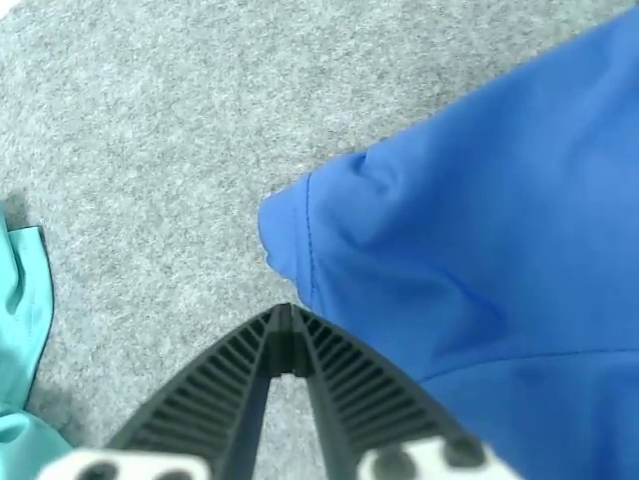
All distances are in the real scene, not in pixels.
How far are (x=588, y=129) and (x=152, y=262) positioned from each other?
215 mm

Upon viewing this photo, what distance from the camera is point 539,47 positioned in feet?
0.71

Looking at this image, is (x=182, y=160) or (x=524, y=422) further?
(x=182, y=160)

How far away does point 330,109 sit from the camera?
0.24 m

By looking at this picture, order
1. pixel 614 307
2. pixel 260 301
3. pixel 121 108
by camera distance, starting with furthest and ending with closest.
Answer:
pixel 121 108 → pixel 260 301 → pixel 614 307

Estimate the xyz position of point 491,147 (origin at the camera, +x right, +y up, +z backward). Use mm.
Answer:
(70, 38, -184)

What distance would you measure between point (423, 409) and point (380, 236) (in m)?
0.11

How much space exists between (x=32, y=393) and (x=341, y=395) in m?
0.23

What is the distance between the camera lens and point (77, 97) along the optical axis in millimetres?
289

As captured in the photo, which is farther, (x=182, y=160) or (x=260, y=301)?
(x=182, y=160)

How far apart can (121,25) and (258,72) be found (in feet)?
0.36

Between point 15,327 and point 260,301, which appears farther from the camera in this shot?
point 15,327

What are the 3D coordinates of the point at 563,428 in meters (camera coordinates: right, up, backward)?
(0.092, -0.070, -0.169)

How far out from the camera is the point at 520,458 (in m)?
0.17

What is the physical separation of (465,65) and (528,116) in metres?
0.06

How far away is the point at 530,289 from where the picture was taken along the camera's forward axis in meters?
0.18

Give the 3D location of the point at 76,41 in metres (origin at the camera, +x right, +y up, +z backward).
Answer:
(-0.161, 0.133, -0.301)

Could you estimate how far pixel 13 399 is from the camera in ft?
0.80

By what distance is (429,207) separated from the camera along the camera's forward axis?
7.36 inches

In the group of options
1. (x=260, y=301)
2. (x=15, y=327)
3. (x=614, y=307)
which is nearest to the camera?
(x=614, y=307)

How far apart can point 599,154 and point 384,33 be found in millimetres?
125

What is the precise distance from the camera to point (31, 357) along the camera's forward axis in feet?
0.82

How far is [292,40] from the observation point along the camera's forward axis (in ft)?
0.84
